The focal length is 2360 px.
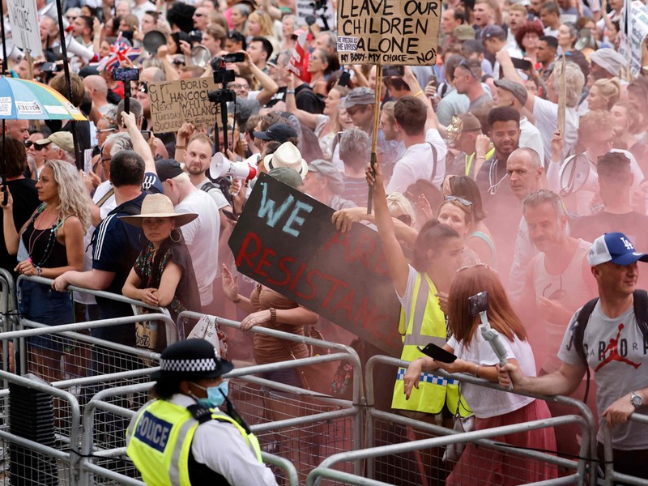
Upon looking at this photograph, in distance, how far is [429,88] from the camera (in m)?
24.8

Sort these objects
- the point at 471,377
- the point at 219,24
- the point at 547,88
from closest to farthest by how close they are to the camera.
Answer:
the point at 471,377
the point at 547,88
the point at 219,24

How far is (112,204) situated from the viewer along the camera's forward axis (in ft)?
58.3

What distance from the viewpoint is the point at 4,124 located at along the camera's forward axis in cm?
1769

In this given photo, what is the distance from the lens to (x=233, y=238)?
1377 centimetres

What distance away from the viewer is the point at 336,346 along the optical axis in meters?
12.4

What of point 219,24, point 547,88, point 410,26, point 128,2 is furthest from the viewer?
point 128,2

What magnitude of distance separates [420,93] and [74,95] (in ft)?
10.8

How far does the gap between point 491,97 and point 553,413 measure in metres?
11.1

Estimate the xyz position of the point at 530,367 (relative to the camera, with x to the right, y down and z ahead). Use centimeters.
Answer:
(100, 60, 1147)

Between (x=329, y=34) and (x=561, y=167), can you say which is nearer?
(x=561, y=167)

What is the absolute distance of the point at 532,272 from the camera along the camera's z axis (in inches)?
549

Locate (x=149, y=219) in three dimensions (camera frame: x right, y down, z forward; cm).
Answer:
(-111, -15, 1497)

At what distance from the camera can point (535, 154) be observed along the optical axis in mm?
15716

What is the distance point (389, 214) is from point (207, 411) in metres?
4.58

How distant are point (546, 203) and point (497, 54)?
996 centimetres

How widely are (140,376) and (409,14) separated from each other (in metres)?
2.80

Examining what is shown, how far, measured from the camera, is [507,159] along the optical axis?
17.0 meters

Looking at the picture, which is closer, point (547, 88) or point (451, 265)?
point (451, 265)

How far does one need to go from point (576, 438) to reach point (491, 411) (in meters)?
0.50

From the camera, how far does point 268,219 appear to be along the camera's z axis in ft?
44.8

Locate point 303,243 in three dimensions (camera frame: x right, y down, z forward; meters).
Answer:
(-0.12, 0.00, 13.46)
